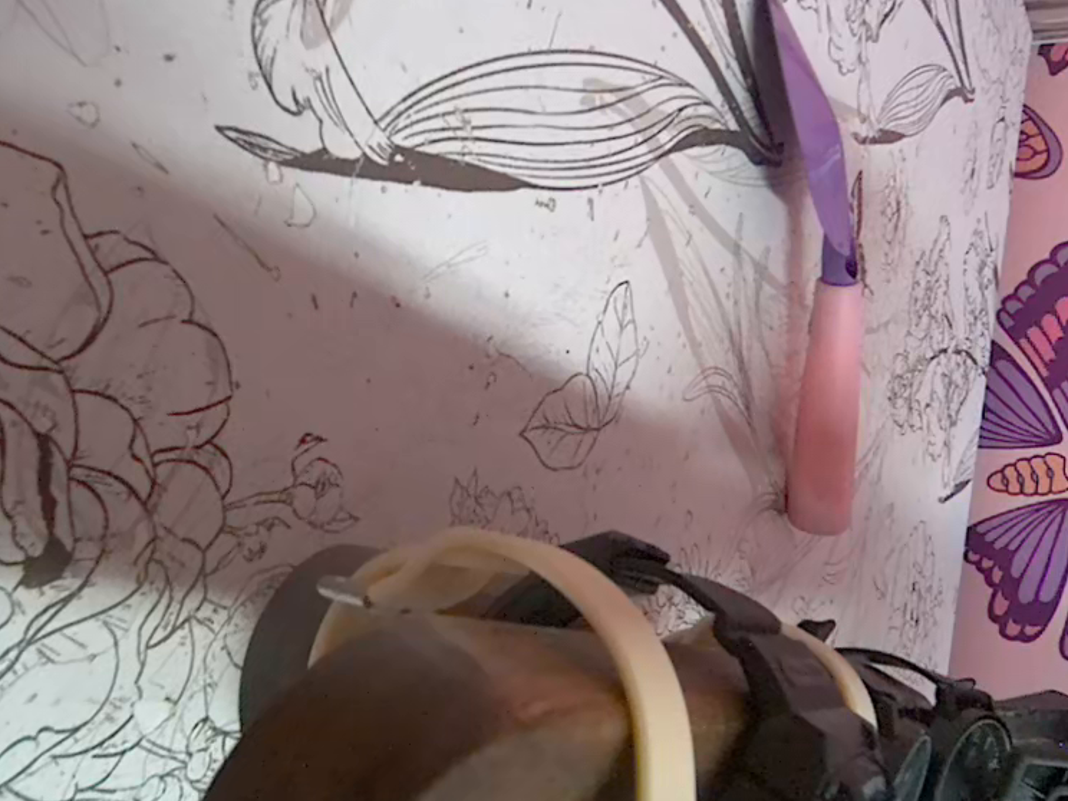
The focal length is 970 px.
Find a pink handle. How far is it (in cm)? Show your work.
Location: (830, 391)
Endpoints: (815, 532), (838, 286)
Size in the image = √((838 - 815)² + (532 - 286)²) = 247 px
Physical size ≈ 9.9 cm
Depth = focal length × physical size / size in the image = 970 × 9.9 / 247 = 38.9 cm
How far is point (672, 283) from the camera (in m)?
0.319
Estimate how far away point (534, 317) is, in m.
0.259
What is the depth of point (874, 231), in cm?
49.1
